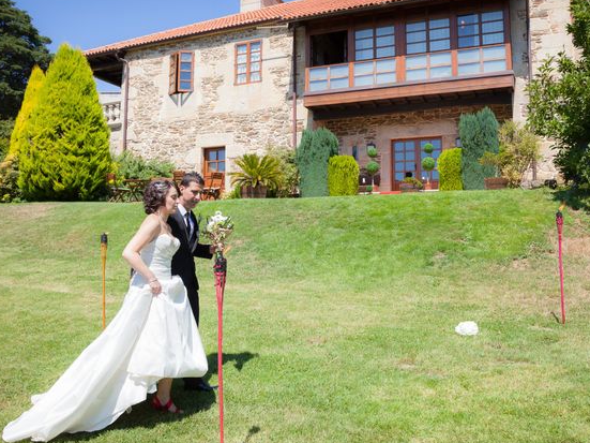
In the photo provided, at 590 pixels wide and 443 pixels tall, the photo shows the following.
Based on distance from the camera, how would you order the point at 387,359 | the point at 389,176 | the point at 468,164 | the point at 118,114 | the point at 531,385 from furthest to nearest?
the point at 118,114
the point at 389,176
the point at 468,164
the point at 387,359
the point at 531,385

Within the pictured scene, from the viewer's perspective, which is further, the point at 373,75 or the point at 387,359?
the point at 373,75

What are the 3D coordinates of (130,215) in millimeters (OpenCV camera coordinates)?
(-4320, -168, 13295)

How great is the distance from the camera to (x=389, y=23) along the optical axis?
675 inches

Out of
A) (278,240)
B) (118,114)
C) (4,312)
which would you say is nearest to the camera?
(4,312)

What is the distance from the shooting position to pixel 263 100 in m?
18.7

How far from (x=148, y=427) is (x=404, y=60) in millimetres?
15100

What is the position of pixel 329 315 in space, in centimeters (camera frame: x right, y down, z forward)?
(46, 127, 681)

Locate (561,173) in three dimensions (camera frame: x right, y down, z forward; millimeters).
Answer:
(6368, -1150, 12108)

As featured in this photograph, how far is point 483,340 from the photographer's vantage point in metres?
5.59

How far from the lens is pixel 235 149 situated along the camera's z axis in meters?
19.0

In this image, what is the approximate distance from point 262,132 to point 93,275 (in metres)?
10.2

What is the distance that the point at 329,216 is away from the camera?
1183cm

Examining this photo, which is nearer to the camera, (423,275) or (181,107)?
(423,275)

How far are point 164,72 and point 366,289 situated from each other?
50.3 feet

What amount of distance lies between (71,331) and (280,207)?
738 centimetres

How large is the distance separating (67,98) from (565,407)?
17107 mm

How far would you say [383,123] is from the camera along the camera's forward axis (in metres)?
17.6

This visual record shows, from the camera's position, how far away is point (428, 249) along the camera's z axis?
9.72 m

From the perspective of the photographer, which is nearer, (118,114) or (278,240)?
(278,240)

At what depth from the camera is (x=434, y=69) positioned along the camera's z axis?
16013mm

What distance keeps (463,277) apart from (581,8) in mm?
6392

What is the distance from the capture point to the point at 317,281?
29.8ft
